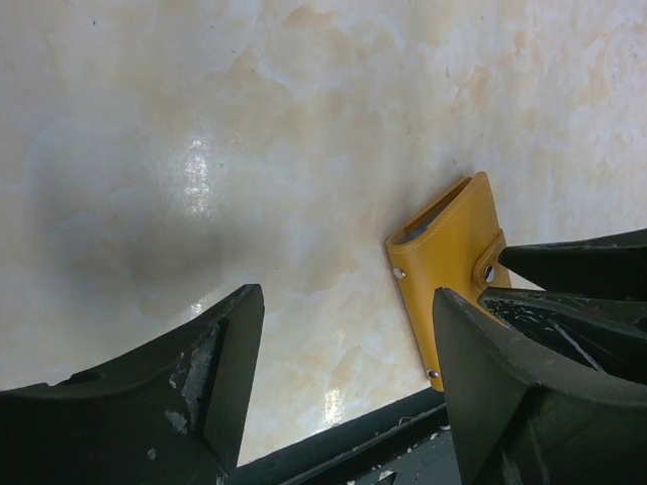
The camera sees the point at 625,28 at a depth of 34.6 cm.
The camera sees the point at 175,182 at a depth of 14.2 cm.
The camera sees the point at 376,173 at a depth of 19.8 cm.
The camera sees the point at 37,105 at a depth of 11.6 cm.
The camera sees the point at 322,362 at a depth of 20.0 cm.
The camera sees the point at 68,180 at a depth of 12.4 cm.
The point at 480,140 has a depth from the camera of 24.5 cm.
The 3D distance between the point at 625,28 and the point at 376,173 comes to 30.7 cm.
